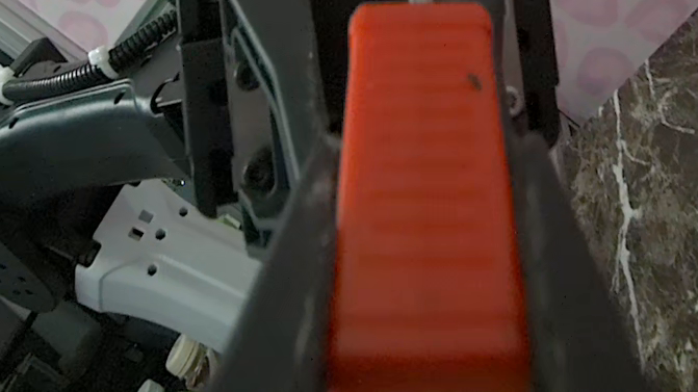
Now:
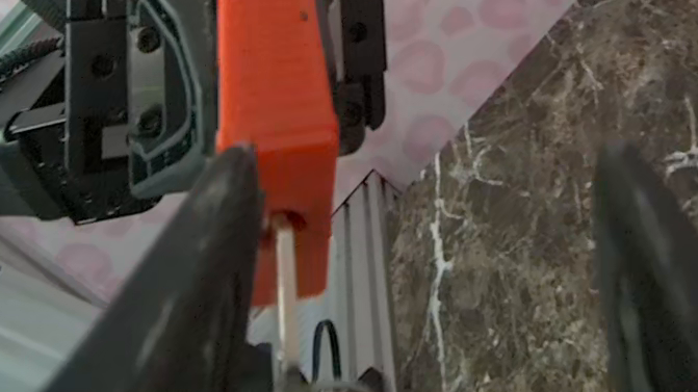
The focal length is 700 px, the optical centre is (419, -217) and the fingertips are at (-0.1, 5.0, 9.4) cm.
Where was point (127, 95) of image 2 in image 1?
[232, 135]
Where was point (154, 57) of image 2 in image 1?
[256, 98]
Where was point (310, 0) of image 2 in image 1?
[483, 51]
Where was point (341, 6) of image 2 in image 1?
[514, 15]
